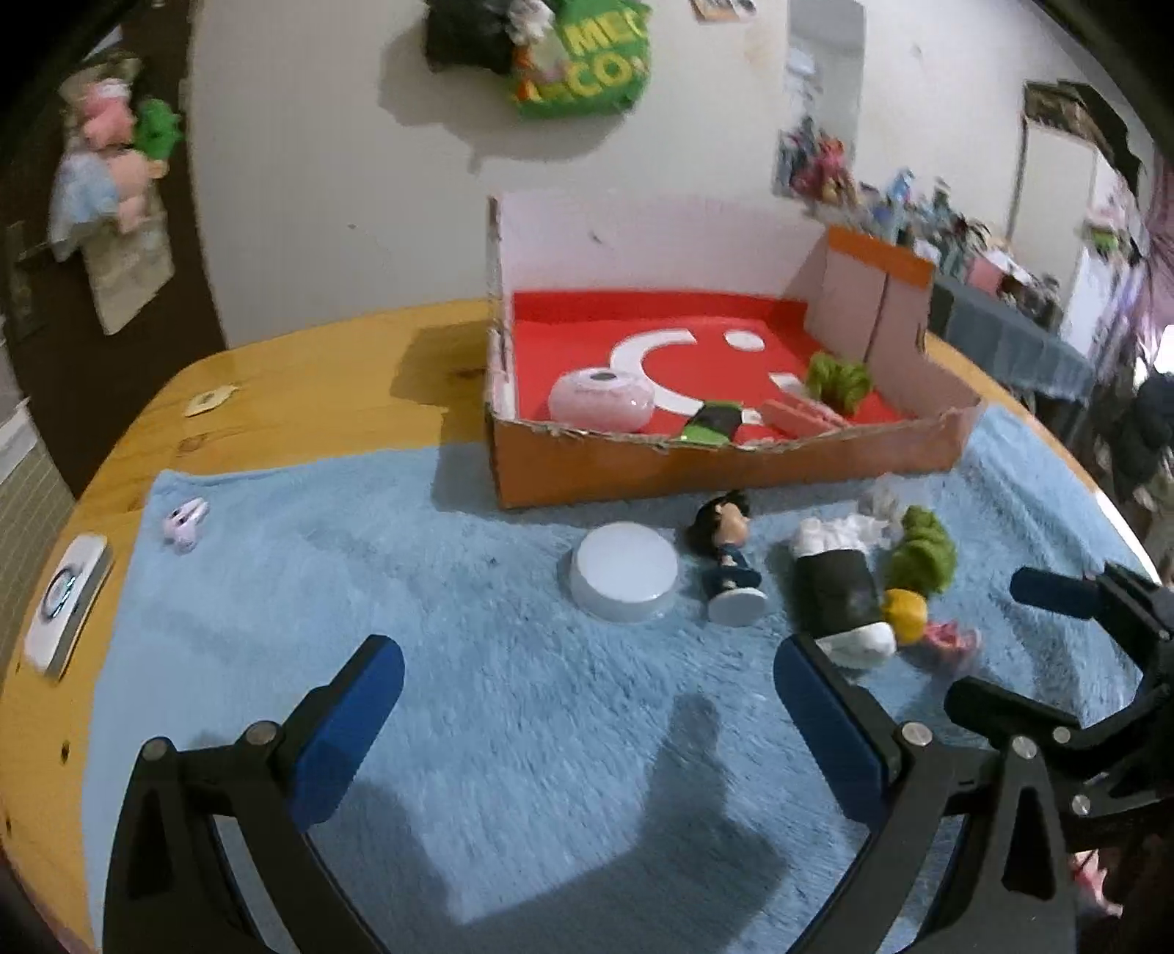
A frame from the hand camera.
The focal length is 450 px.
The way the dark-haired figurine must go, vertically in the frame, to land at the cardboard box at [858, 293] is up.
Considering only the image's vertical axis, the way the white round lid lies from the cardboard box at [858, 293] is down.
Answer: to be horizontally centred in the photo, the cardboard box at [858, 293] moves left.
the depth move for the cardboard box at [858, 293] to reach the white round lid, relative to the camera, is closer
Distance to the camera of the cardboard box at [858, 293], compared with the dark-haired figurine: farther.
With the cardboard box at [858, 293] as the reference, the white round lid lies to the left in the picture.
